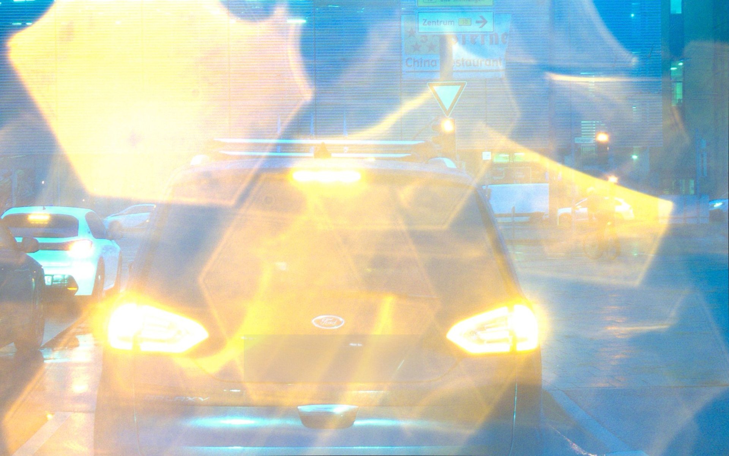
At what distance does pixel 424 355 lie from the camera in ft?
15.4

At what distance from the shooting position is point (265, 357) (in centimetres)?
472

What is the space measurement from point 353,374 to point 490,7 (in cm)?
2302

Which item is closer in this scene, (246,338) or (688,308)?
(246,338)

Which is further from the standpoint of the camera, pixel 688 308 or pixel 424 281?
pixel 688 308

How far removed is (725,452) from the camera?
326 inches

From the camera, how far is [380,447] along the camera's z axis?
15.3ft

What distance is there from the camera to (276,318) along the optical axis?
475 cm

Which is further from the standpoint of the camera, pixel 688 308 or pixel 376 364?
pixel 688 308

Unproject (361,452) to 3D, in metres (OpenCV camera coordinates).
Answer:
(0.00, 0.82, 4.68)

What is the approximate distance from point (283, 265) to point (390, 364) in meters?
0.53

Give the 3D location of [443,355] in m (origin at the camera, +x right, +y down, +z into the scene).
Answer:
(0.30, 0.48, 4.74)

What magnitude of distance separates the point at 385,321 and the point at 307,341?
0.96 feet

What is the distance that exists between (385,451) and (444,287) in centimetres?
63

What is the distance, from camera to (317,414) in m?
4.67

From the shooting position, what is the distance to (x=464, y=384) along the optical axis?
4735 millimetres

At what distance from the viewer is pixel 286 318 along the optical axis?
4.74 metres

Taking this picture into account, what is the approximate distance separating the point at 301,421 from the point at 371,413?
26 cm

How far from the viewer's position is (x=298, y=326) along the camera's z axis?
471cm

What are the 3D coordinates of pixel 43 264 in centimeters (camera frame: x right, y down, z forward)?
(-433, 55, 1767)

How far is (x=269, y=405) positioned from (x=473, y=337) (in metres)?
0.79
